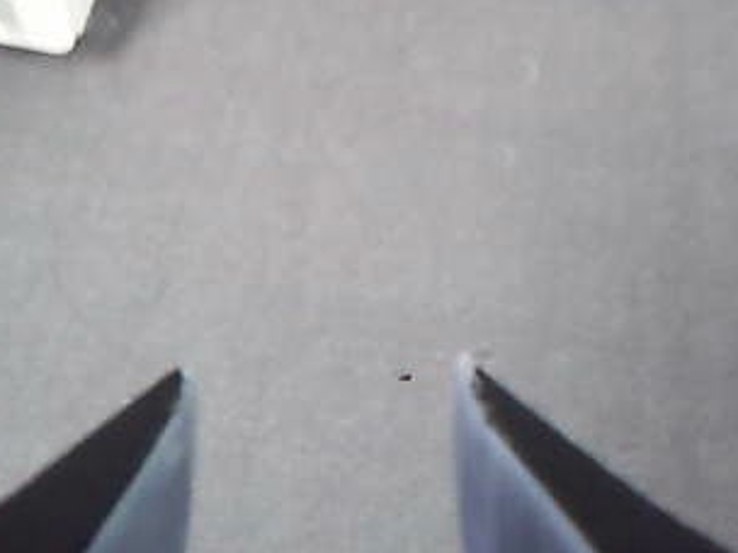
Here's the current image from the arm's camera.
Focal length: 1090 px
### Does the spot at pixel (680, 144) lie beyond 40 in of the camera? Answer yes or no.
no

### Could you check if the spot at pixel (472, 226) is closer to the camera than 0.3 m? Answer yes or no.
no

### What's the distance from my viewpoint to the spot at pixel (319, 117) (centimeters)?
Roughly 51.1 cm from the viewpoint.

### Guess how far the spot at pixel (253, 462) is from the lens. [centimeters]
I'd estimate 43.5 cm.

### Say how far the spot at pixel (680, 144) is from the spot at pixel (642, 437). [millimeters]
150 mm or so.

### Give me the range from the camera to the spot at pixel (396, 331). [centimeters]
46.6 cm from the camera.

